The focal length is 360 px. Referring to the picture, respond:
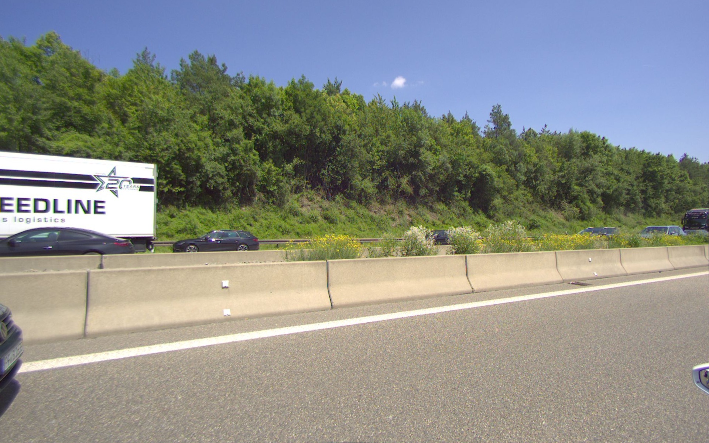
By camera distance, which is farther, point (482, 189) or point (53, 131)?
point (482, 189)

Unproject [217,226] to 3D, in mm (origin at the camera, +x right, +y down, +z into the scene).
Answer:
(-11033, 136, 28736)

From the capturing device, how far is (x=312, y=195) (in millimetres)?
38616

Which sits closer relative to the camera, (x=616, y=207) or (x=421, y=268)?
(x=421, y=268)

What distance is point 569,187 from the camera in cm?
6126

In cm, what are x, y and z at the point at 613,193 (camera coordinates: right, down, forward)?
(4636, -528, 6562)

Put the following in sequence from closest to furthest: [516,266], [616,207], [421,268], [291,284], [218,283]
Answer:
[218,283]
[291,284]
[421,268]
[516,266]
[616,207]

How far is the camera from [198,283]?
544 centimetres

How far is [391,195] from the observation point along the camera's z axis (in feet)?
148

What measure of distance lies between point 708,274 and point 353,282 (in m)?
11.8

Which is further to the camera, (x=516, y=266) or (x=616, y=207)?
(x=616, y=207)

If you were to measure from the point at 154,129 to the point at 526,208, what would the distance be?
48508 mm

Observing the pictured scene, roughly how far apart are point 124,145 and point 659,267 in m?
35.1

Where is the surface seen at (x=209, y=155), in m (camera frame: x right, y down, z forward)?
(-13.16, -5.87, 32.50)

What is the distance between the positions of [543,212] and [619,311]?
54.3 m

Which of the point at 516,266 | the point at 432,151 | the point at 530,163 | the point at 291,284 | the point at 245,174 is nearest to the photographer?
the point at 291,284

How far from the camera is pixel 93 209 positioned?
14.0 metres

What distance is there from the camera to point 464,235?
9647mm

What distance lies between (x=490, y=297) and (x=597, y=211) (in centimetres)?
6888

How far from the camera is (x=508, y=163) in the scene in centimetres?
5559

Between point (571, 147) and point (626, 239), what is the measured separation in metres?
57.3

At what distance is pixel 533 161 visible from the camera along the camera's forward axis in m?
57.1

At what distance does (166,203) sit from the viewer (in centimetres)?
1525
